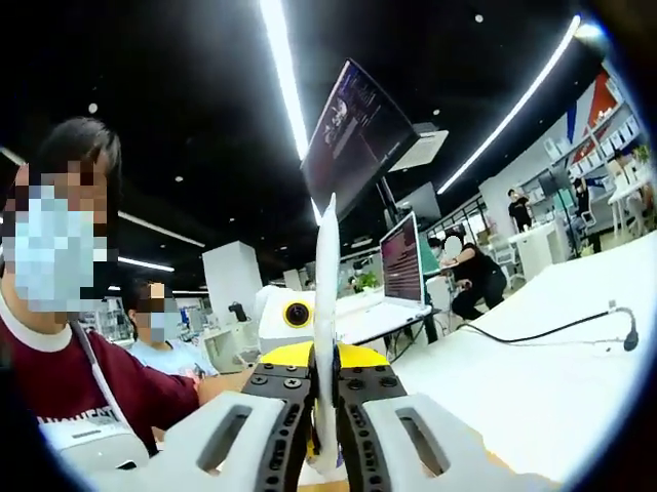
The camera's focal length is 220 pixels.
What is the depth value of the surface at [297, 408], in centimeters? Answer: about 5.6 centimeters
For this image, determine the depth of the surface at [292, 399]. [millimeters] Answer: about 60 millimeters
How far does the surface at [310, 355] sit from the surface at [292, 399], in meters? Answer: about 0.030 meters
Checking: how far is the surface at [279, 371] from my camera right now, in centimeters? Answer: about 7.4 centimeters
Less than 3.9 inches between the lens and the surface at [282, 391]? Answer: yes
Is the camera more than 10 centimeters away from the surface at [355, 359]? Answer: no
